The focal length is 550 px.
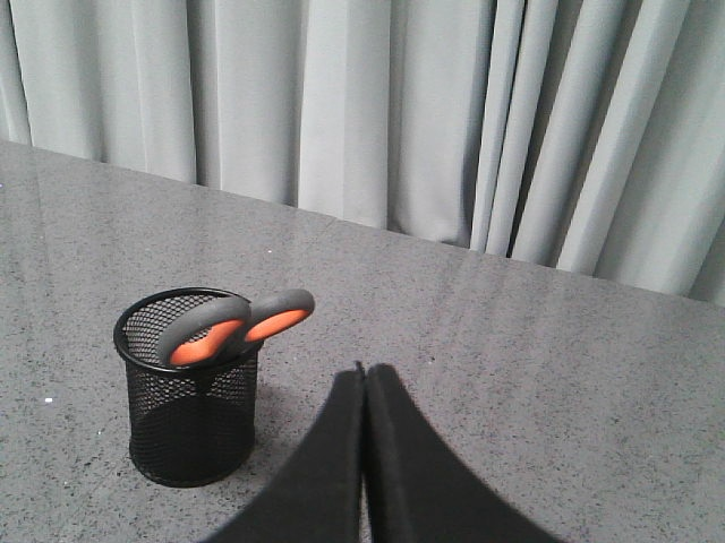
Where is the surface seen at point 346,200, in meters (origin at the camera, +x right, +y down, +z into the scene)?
(-0.029, -0.080, 0.749)

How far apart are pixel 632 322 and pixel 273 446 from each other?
0.416 m

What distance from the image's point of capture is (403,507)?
6.6 centimetres

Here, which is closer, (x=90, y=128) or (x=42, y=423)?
(x=42, y=423)

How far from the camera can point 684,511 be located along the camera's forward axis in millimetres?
386

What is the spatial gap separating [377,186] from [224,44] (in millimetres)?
260

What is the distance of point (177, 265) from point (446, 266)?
0.309 meters

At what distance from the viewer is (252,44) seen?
0.690 m

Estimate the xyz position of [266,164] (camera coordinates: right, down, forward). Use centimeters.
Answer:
(-13.9, -13.2, 76.9)

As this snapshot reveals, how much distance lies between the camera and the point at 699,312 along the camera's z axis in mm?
643

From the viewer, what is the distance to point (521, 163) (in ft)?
2.213

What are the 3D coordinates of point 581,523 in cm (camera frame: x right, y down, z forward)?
(14.1, 17.4, 36.9)

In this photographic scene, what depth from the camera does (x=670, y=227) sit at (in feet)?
2.178

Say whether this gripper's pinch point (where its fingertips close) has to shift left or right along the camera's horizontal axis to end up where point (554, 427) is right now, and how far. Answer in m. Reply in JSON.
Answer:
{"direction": "right", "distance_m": 0.149}

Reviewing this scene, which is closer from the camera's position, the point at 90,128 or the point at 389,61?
the point at 389,61

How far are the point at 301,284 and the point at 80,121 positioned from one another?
470mm

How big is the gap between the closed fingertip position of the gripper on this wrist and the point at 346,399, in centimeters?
2.3

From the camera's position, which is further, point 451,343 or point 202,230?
point 202,230

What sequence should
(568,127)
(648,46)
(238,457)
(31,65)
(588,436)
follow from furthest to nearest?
(31,65)
(568,127)
(648,46)
(588,436)
(238,457)

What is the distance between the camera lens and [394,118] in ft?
2.339

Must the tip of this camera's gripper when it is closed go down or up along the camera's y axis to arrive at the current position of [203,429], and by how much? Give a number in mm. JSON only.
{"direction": "down", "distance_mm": 72}

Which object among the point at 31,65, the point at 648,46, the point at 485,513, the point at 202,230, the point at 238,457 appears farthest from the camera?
the point at 31,65

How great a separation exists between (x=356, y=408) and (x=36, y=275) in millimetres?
556

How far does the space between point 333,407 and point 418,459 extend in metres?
0.021

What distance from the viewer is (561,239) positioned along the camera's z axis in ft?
2.356

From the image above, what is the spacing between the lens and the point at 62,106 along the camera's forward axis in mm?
807

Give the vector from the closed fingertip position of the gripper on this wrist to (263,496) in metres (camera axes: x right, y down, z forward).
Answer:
(-0.014, -0.002, -0.047)
